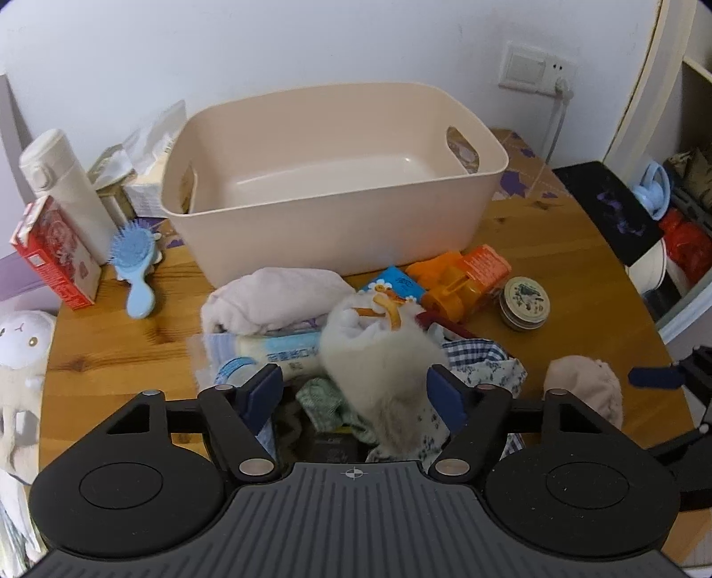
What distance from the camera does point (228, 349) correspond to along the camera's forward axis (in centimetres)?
19.3

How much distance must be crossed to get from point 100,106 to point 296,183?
34.1cm

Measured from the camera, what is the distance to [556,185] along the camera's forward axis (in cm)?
43.4

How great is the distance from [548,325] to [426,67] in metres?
0.404

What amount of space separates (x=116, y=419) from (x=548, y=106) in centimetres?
73.0

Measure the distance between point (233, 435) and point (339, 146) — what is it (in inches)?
15.55

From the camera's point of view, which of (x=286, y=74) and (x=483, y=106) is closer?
(x=286, y=74)

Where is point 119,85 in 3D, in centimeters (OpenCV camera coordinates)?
(-33.2, -29.3, 31.3)

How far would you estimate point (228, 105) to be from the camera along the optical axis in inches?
12.33

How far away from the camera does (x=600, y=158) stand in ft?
2.022

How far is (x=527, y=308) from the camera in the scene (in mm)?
286

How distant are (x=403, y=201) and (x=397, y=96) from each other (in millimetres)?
210

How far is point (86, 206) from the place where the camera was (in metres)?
0.273

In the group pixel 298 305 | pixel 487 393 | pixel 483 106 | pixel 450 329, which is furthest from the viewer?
pixel 483 106

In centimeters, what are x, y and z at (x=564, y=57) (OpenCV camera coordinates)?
(38.5, -42.5, 39.6)

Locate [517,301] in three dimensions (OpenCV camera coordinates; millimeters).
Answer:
(157, 10, 290)

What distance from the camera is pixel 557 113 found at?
502mm

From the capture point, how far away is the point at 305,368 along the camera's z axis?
0.206 m

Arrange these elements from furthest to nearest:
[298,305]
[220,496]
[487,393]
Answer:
[298,305], [487,393], [220,496]

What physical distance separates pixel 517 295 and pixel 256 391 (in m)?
0.268

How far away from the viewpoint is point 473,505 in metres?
0.048

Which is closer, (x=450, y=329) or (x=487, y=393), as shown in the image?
(x=487, y=393)

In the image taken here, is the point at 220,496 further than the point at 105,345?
No
